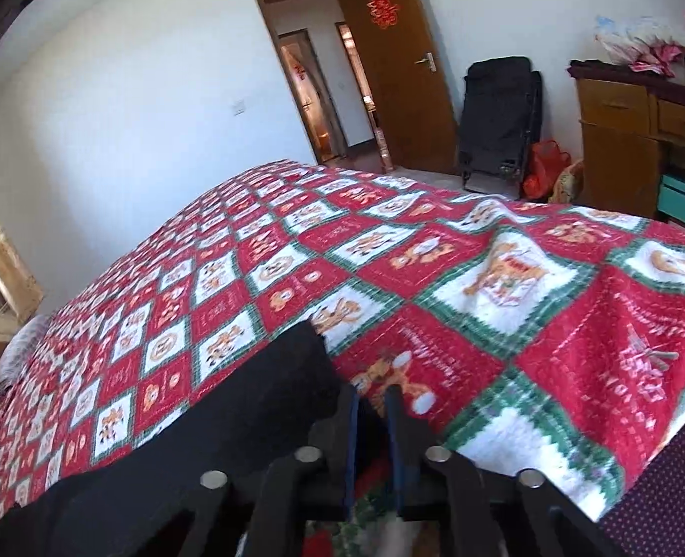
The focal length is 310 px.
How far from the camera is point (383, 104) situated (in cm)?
255.3

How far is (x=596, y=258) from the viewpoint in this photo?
136mm

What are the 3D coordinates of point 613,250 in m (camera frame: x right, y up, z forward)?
(0.160, 0.023, 0.130)

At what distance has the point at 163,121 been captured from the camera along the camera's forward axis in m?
1.825

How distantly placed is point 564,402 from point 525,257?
0.098 metres

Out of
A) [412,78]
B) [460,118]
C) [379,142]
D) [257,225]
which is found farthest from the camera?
[379,142]

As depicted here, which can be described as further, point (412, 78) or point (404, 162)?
point (404, 162)

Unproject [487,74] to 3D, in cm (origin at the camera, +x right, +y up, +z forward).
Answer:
(86.9, 134.0, 148.7)

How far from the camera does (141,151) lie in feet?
5.994

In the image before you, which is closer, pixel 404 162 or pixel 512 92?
pixel 512 92

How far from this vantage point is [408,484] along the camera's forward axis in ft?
0.202

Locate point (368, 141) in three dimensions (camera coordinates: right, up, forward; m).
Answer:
(0.342, 2.008, 4.159)

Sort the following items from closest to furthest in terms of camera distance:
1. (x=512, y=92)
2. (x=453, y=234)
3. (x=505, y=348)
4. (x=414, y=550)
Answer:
(x=414, y=550), (x=505, y=348), (x=453, y=234), (x=512, y=92)

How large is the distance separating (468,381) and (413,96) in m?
2.610

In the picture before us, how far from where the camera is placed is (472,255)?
210 mm

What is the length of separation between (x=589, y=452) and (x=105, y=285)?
4.211ft

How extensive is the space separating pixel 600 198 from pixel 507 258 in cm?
112.8

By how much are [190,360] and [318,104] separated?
4296 millimetres

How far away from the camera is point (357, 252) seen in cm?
32.4

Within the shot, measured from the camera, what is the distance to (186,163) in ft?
6.682

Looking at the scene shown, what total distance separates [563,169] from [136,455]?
6.102 ft

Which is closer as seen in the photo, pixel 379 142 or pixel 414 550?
pixel 414 550

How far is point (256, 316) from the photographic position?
0.314 metres
